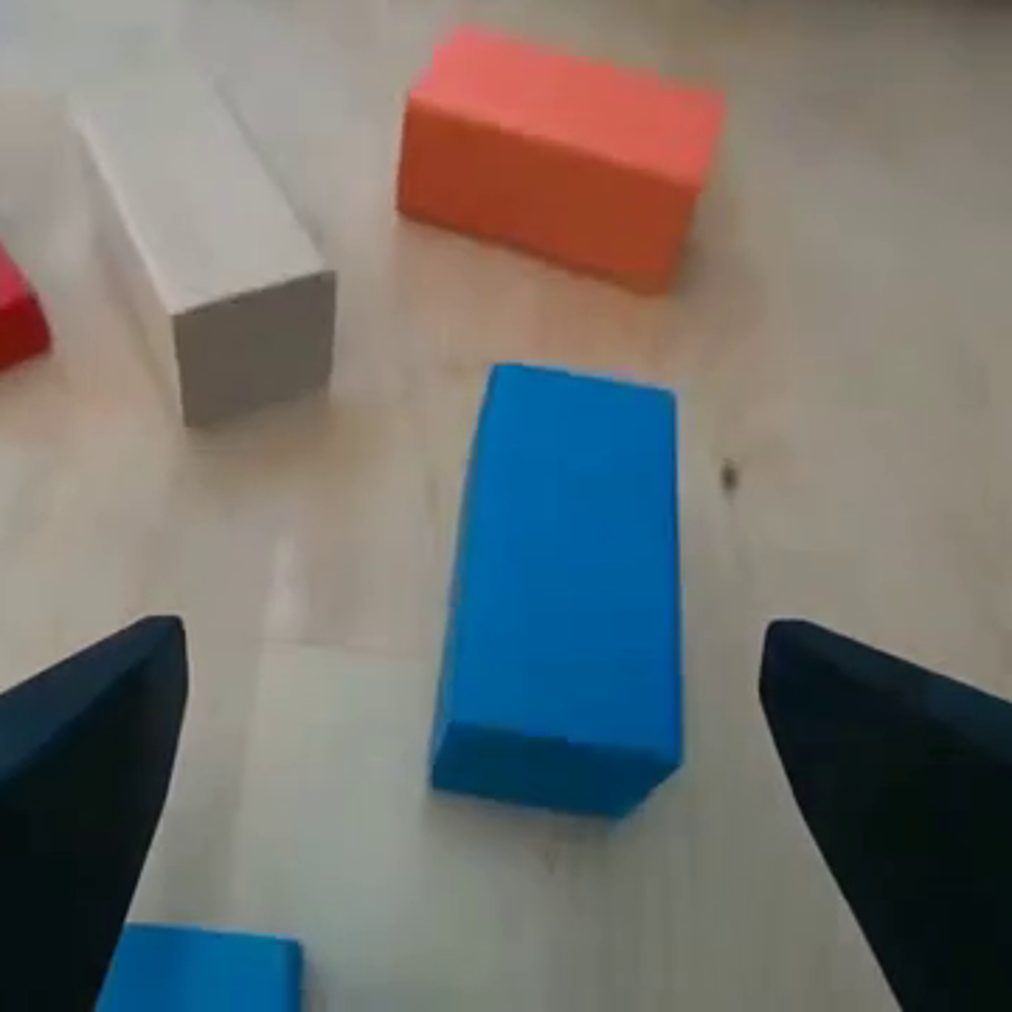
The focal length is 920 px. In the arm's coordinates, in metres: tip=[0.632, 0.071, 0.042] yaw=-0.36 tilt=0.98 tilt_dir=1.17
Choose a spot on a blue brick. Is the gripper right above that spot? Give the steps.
Blue brick: at (560, 690)
Going straight down, the gripper lands at: (479, 675)
Error right in the picture ≈ 0.010 m
Error up in the picture ≈ -0.002 m
Picture right, in the arm's axes = (cos(yaw), sin(yaw)) = (cos(-0.36), sin(-0.36)) = (0.936, -0.352)
Picture up, in the arm's axes = (-sin(yaw), cos(yaw)) = (0.352, 0.936)
Move = error right × picture right + error up × picture up = 0.010 × (0.936, -0.352) + (-0.002) × (0.352, 0.936) = (0.009, -0.005) m
Target = tip + move = (0.632, 0.071) + (0.009, -0.005) = (0.641, 0.066) m
Distance to move = √(0.009² + (-0.005)²) = 0.010 m
Lined up (within 0.02 m)? 0.010 < 0.02, so yes
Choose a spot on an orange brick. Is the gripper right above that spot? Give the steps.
Orange brick: at (560, 141)
Going straight down, the gripper lands at: (479, 675)
Error right in the picture ≈ 0.022 m
Error up in the picture ≈ 0.107 m
Picture right, in the arm's axes = (cos(yaw), sin(yaw)) = (cos(-0.36), sin(-0.36)) = (0.936, -0.352)
Picture up, in the arm's axes = (-sin(yaw), cos(yaw)) = (0.352, 0.936)
Move = error right × picture right + error up × picture up = 0.022 × (0.936, -0.352) + 0.107 × (0.352, 0.936) = (0.058, 0.092) m
Target = tip + move = (0.632, 0.071) + (0.058, 0.092) = (0.690, 0.163) m
Distance to move = √(0.058² + 0.092²) = 0.109 m
Lined up (within 0.02 m)? 0.109 ≥ 0.02, so no
